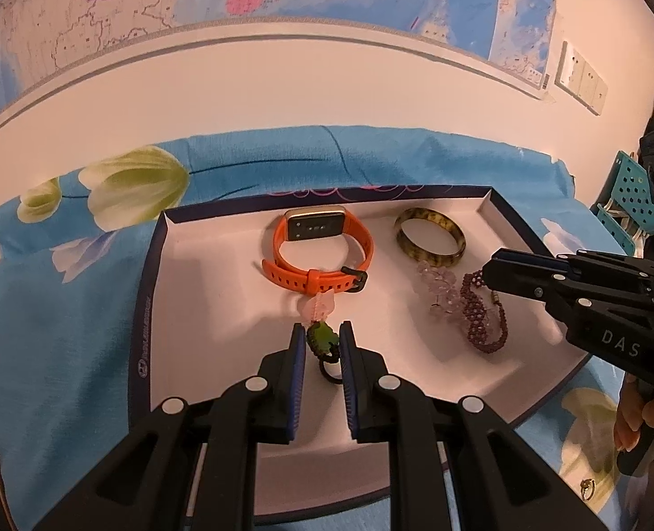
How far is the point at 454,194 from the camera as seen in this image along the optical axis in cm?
22.9

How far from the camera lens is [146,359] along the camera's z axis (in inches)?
4.25

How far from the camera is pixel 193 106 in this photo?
0.656 feet

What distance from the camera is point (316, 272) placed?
15.7 centimetres

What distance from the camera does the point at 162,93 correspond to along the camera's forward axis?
0.584ft

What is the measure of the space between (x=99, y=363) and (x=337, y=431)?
5.64 inches

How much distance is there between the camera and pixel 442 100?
25.9 centimetres

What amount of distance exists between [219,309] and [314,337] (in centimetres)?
6.1

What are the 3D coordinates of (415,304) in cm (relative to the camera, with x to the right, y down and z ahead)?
(5.7, 2.5, 17.0)

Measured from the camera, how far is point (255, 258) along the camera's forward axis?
180 millimetres

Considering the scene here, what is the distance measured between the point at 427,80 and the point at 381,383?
302mm

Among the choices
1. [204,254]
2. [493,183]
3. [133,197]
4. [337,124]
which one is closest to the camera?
[204,254]

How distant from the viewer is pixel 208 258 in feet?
0.577

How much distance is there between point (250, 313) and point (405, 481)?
127 mm

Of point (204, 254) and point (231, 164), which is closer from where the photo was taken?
point (204, 254)

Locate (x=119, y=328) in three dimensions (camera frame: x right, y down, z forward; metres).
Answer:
(-0.129, 0.040, 0.133)

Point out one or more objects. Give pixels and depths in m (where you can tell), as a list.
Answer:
- white-lined tray (514, 235): 0.215 m
- green ring (322, 339)
- orange watch (318, 259): 0.186 m
- white tray (211, 293): 0.159 m

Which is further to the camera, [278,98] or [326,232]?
[278,98]
